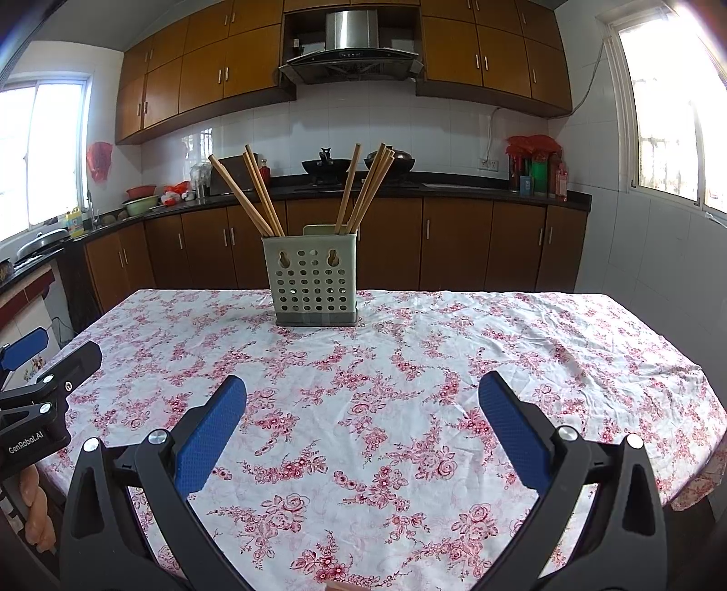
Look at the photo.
The camera is separated from the spot at (272, 68) by 1.28 metres.
The camera sees the spot at (481, 317) at a depth of 0.45 metres.
From where the picture was taken, the spot at (520, 238) is about 1.48 metres away.
The offset in depth of the spot at (530, 266) relative to the spot at (347, 347) is 1.17 metres.
